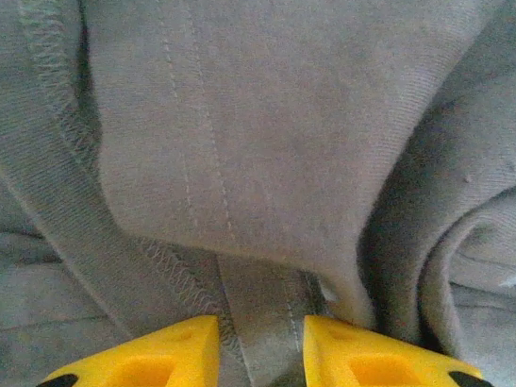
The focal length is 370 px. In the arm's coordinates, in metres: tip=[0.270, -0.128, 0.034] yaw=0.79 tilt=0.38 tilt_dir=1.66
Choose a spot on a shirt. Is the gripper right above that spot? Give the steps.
Shirt: pixel (273, 109)
Spot straight below the gripper: (259, 330)
Gap right in the image ≈ -0.001 m
Gap up in the image ≈ 0.054 m
Image right, in the arm's axes = (cos(yaw), sin(yaw)) = (cos(0.79), sin(0.79)) = (0.704, 0.710)
Image up, in the arm's axes = (-sin(yaw), cos(yaw)) = (-0.710, 0.704)
Move = gap right * image right + gap up * image up = -0.001 * (0.704, 0.710) + 0.054 * (-0.710, 0.704) = (-0.039, 0.037) m
New position = tip + move = (0.270, -0.128) + (-0.039, 0.037) = (0.231, -0.091) m
Length of the move = sqrt((-0.039)^2 + 0.037^2) = 0.054 m
Lined up (within 0.02 m)? 0.054 >= 0.02, so no
